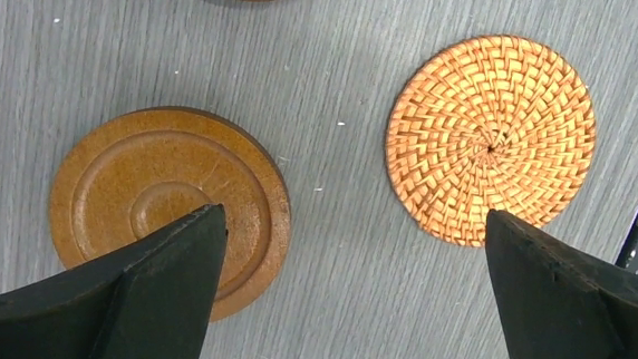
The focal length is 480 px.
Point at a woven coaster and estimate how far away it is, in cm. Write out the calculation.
Position in the image: (492, 123)
Opposite edges: (388, 172), (590, 104)
Apparent span = sqrt((590 - 388)^2 + (172 - 104)^2) = 213 px
Actual span ≈ 10.6 cm
Depth = focal length * actual span / apparent span = 480 * 10.6 / 213 = 23.9 cm
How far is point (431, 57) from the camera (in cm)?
22.9
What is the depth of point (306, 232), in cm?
24.6
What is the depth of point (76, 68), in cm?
21.2
